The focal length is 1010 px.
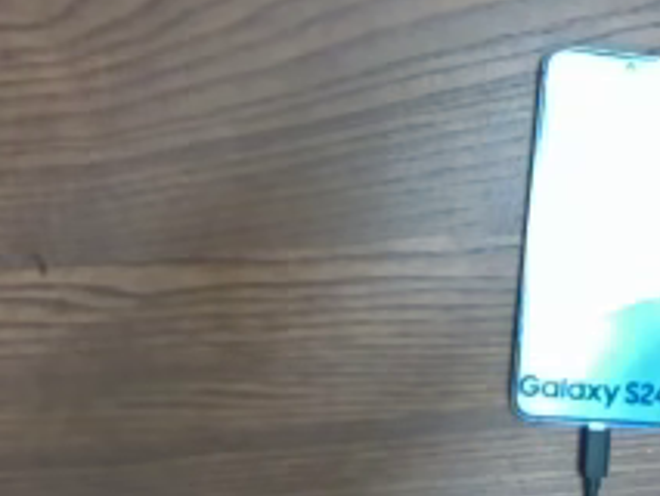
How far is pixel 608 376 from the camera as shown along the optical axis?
1.362ft

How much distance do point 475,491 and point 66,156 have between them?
0.215 metres

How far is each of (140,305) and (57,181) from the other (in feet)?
0.194

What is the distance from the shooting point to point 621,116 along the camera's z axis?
1.365ft

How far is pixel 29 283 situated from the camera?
44.0 centimetres

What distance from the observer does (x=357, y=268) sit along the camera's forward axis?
0.431m

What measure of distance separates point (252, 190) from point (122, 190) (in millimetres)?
51

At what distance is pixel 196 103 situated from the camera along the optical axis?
43.6 cm

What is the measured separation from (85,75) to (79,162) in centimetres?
3.5

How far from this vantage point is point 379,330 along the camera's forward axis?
0.430 m

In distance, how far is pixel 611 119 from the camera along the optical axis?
416mm

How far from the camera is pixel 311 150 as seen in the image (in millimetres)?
433

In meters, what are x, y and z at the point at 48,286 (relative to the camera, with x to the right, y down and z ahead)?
(-0.107, 0.015, 0.440)

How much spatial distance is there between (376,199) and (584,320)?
3.98 inches

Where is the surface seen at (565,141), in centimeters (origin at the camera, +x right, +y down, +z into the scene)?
(9.9, -4.5, 41.8)

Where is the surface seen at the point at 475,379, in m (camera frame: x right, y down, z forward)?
(0.062, 0.056, 0.427)

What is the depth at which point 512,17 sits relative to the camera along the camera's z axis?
1.401ft

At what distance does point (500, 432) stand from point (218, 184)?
6.13 inches
